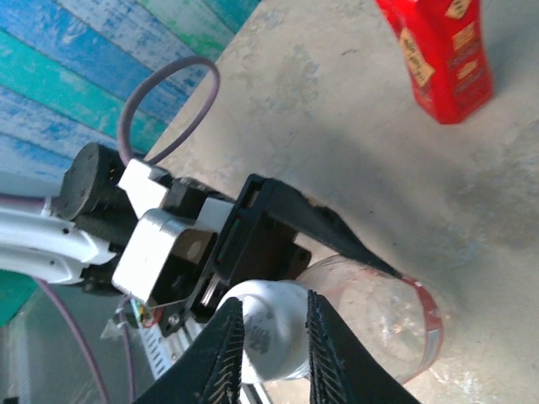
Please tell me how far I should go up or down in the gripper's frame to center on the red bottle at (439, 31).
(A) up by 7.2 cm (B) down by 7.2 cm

A

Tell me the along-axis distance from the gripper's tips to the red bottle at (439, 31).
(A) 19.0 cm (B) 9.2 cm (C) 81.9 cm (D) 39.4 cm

A

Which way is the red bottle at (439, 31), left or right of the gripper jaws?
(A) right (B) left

A

